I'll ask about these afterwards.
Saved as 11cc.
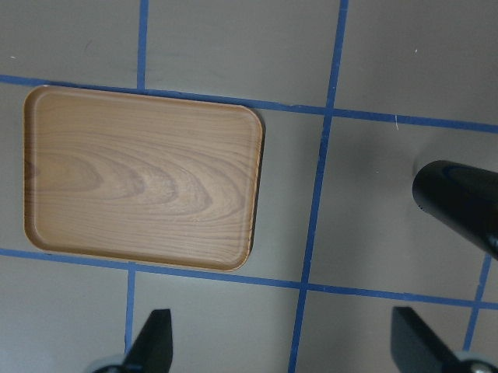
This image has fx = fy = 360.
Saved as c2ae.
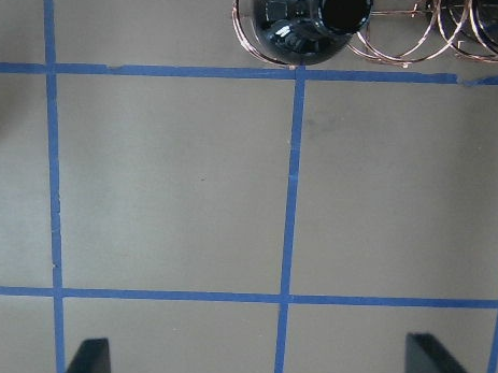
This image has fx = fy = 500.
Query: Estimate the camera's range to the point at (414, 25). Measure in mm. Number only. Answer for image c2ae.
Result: 478
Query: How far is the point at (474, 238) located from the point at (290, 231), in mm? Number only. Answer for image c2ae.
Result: 194
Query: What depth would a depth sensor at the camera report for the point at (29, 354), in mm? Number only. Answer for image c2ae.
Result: 551
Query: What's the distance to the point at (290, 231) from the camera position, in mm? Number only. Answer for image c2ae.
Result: 528
